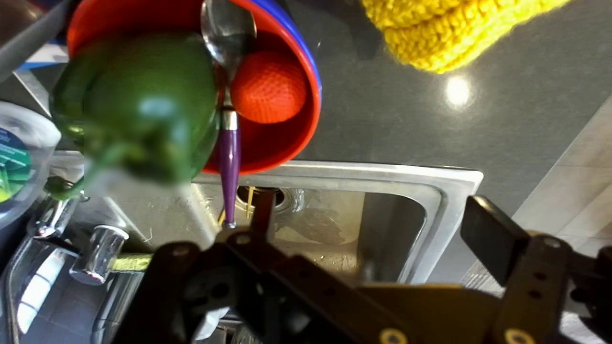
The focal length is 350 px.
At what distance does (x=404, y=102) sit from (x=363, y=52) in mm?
53

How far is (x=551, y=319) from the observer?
0.249 ft

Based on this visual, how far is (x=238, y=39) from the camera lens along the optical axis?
201 mm

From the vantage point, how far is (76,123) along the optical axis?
0.174 metres

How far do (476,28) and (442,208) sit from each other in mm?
222

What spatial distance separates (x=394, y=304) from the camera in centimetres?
9.1

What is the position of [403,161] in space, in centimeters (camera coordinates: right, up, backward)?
(8.6, 0.9, -30.8)

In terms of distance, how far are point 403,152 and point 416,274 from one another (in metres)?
0.249

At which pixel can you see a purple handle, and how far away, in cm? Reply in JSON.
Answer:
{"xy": [230, 162], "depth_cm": 23.9}

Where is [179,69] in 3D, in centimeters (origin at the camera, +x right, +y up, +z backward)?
(-6.4, 5.1, -17.6)

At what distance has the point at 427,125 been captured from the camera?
0.271 m

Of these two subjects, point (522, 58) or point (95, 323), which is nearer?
point (522, 58)

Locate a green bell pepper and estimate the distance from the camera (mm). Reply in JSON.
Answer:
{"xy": [153, 95], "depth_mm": 165}

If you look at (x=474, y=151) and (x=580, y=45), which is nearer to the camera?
(x=580, y=45)

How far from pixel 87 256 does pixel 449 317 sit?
48.6 centimetres

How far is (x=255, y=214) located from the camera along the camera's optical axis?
0.136 metres

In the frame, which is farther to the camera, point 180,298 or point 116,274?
point 116,274

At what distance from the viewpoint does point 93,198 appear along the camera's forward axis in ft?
1.371

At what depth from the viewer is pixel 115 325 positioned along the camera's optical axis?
49.4 centimetres
